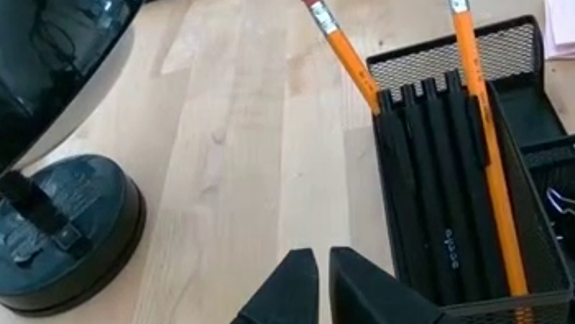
[INFO] viewer distance to the surface at column 0, row 176: 9 inches
[INFO] the surface at column 99, row 55 depth estimate: 8 inches
[INFO] range to the surface at column 390, row 323: 3 inches
